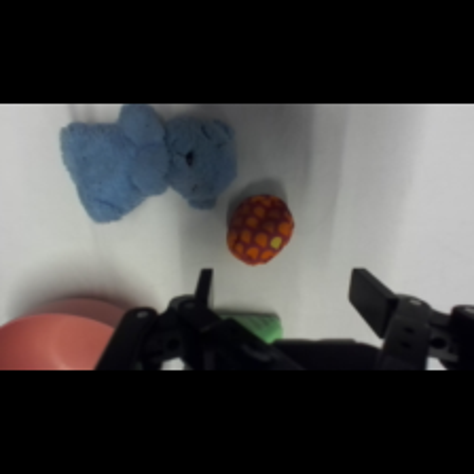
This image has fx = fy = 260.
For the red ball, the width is 0.06 m.
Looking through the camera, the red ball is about 0.22 m away.
